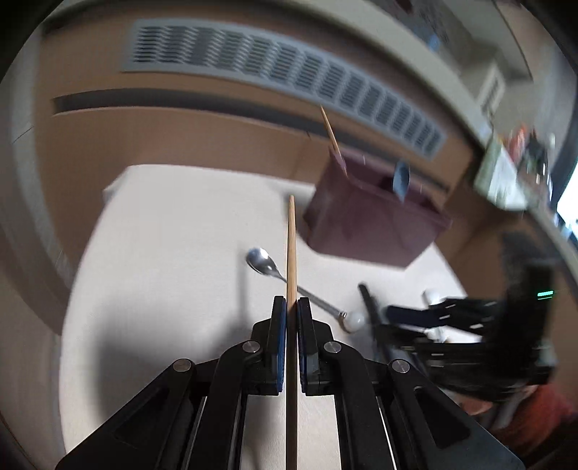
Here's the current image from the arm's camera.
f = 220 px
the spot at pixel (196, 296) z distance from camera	17.3cm
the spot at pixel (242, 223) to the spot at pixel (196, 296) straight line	11.0cm
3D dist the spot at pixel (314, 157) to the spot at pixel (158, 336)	33.1cm
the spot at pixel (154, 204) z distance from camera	22.4cm
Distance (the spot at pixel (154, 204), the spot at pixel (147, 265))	8.9cm
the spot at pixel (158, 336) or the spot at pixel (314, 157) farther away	the spot at pixel (314, 157)
